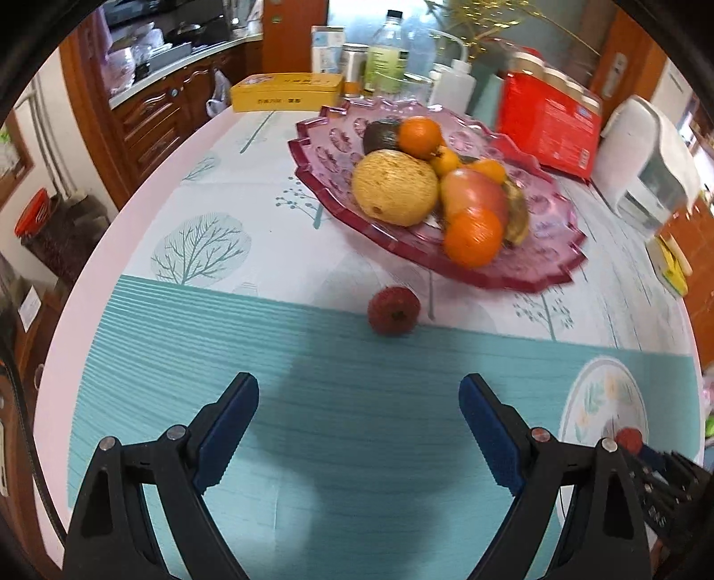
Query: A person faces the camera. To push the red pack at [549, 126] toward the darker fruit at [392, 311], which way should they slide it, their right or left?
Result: Right.
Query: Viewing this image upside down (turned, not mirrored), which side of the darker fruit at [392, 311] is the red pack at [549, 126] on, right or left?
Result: Left.
